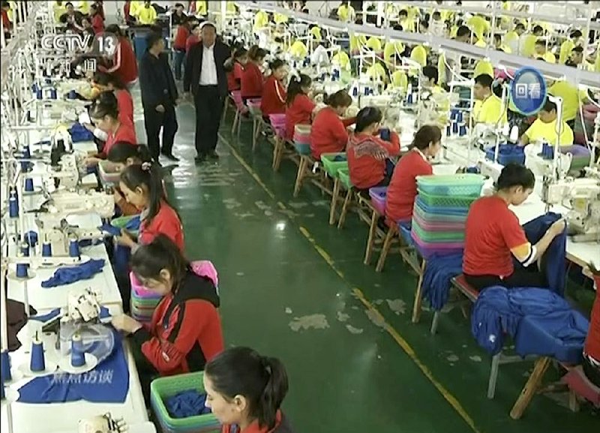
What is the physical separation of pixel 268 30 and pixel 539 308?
877 cm

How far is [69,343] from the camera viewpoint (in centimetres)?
296

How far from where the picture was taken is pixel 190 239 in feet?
21.3

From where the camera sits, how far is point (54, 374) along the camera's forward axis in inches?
110

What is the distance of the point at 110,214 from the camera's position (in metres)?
4.40

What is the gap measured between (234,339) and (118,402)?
2124 millimetres

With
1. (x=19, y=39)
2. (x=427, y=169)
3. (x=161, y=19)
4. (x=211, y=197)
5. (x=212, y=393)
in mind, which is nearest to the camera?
(x=212, y=393)

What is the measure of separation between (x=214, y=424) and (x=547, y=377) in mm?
2417

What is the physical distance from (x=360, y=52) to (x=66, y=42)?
2.98 m

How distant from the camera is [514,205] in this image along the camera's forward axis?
15.1 ft

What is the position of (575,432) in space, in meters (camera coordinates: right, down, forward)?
(1.38, 1.08, 3.86)

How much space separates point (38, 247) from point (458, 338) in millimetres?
2561

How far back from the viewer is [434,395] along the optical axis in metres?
4.21

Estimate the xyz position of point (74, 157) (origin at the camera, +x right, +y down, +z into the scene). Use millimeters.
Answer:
(-1582, -416, 5418)

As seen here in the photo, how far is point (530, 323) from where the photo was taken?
3.81 metres

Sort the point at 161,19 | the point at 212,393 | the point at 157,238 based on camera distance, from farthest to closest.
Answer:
the point at 161,19 → the point at 157,238 → the point at 212,393

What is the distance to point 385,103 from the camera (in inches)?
286

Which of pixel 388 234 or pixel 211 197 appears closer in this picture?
pixel 388 234

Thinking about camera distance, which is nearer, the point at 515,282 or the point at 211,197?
the point at 515,282

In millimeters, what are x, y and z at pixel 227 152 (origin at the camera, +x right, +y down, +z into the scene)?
(-876, -771, 9336)

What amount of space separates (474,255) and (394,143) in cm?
211

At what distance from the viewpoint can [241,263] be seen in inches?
237
